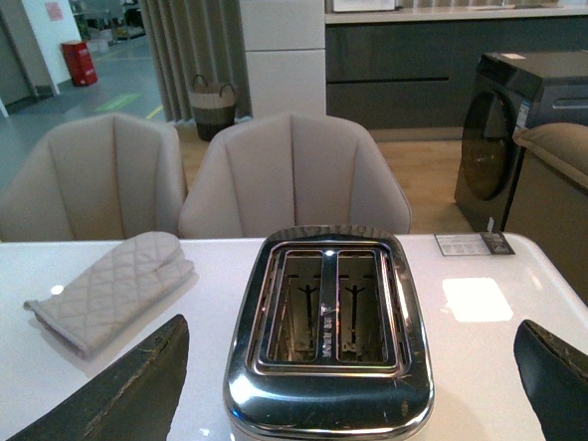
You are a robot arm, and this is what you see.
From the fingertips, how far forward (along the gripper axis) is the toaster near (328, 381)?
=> 11.7 centimetres
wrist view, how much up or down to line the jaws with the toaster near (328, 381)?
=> down: 15.5 centimetres
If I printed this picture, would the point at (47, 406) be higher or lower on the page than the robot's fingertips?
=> lower
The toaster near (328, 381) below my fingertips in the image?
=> yes
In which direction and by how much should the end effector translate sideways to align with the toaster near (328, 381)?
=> left: 0.1 centimetres
